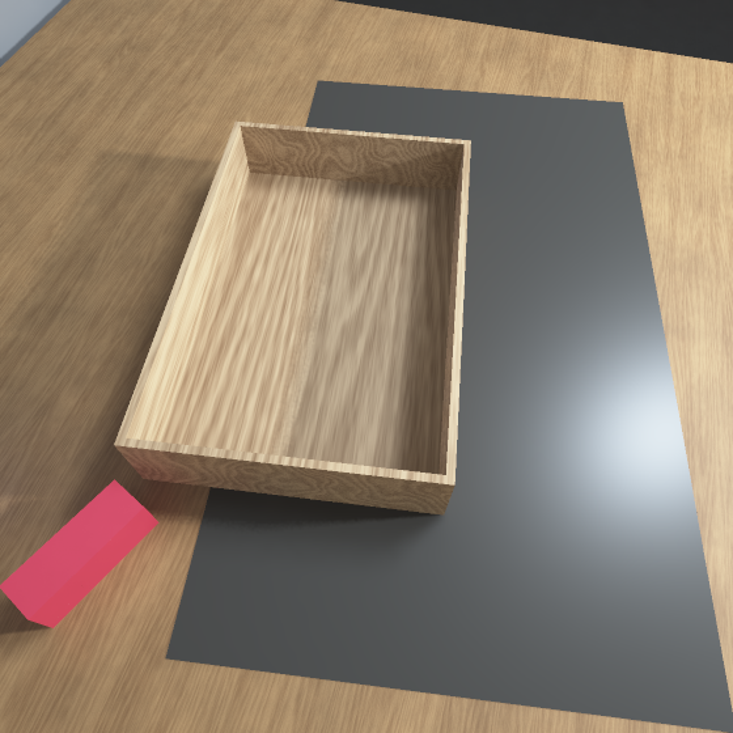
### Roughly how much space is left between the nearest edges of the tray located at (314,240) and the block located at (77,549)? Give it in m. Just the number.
0.015

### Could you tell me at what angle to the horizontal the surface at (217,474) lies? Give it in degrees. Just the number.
90

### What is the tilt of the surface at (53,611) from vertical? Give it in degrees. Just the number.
0

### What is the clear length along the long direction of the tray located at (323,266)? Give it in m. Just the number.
0.323

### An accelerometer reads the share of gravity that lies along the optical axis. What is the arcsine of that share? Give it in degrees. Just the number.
58

